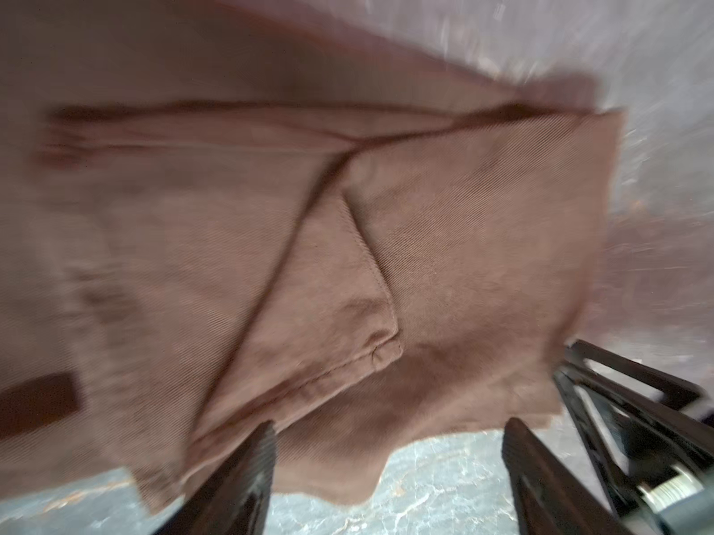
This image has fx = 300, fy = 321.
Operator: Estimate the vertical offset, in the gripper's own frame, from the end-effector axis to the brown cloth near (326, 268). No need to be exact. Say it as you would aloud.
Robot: Up one centimetre
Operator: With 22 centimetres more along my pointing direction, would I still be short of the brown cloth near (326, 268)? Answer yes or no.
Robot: No
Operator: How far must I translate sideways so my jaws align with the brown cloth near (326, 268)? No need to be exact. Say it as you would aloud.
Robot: Left three centimetres
